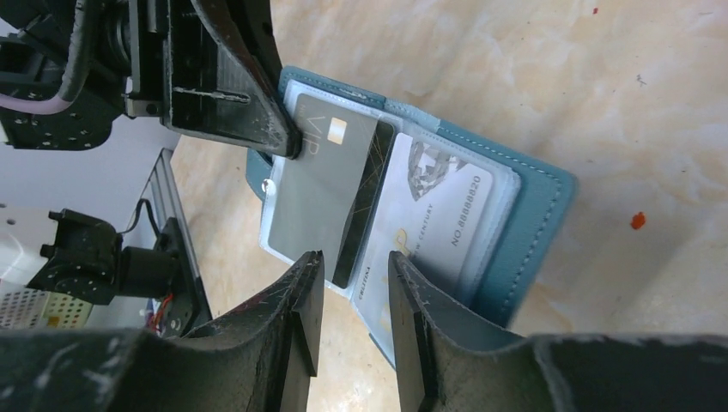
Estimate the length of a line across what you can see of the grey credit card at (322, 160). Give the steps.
True span ≈ 8.2 cm
Edges: (293, 259), (339, 106)
Span in the image = √((339 - 293)² + (259 - 106)²) = 160 px
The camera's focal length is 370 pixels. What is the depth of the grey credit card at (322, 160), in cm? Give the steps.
Distance from the camera = focal length × true span / span in the image = 370 × 8.2 / 160 = 19.0 cm
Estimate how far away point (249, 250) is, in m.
0.382
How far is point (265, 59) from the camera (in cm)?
20.2
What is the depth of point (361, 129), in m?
0.167
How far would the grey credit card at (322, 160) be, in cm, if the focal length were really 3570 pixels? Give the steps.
Distance from the camera = focal length × true span / span in the image = 3570 × 8.2 / 160 = 183.0 cm
